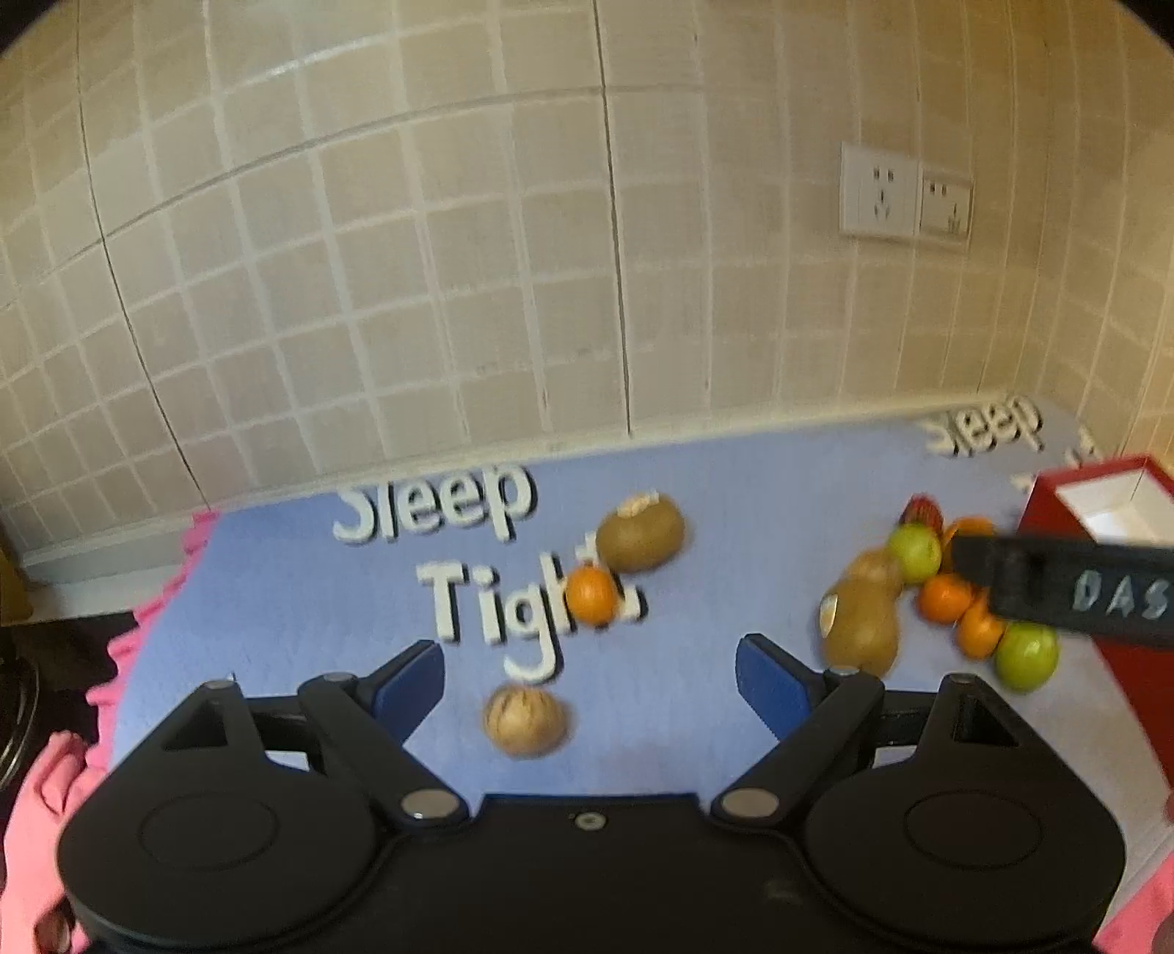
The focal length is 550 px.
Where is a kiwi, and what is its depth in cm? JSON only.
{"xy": [640, 534], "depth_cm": 38.2}
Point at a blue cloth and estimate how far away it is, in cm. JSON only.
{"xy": [697, 484], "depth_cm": 46.7}
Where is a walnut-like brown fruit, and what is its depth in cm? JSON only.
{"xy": [526, 721], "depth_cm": 27.8}
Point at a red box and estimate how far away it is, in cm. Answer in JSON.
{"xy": [1048, 505], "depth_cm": 33.8}
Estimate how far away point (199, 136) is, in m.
0.279
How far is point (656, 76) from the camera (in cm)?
31.9
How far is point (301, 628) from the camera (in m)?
0.367
